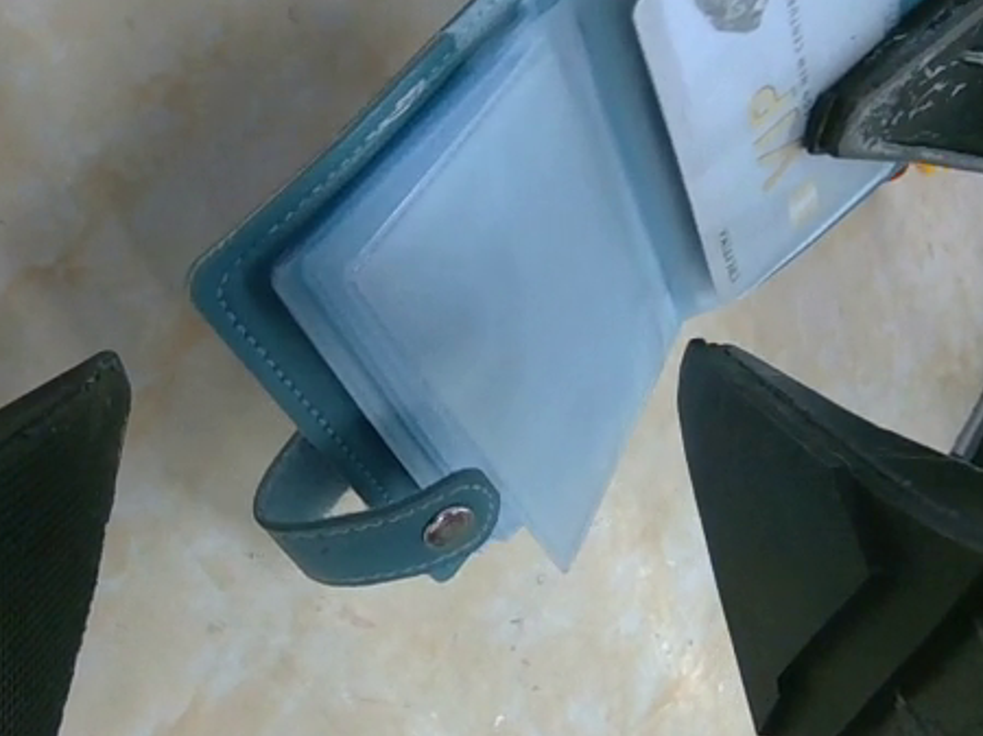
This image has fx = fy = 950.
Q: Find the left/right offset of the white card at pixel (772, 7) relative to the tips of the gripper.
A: Right: 2.5 inches
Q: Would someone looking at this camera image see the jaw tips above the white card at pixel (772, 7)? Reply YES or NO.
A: NO
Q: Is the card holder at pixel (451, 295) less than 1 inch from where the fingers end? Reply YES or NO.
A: YES
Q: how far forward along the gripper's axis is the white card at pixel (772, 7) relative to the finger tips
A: 2.3 inches
